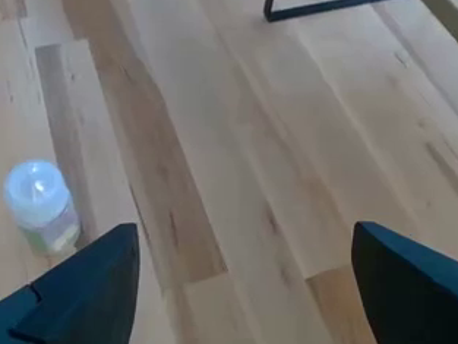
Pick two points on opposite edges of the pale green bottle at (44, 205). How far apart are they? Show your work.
Physical span ≈ 3.2 cm
Edges: (16, 220), (70, 193)
Apparent span = √((70 - 16)² + (220 - 193)²) = 60 px
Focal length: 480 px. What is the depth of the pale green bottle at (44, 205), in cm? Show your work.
Depth = focal length · physical span / apparent span = 480 · 3.2 / 60 = 25.6 cm
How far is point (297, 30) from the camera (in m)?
0.430
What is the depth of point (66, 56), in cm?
39.3
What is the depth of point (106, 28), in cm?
41.5
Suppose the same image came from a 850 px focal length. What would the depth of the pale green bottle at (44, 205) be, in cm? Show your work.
Depth = focal length · physical span / apparent span = 850 · 3.2 / 60 = 45.3 cm
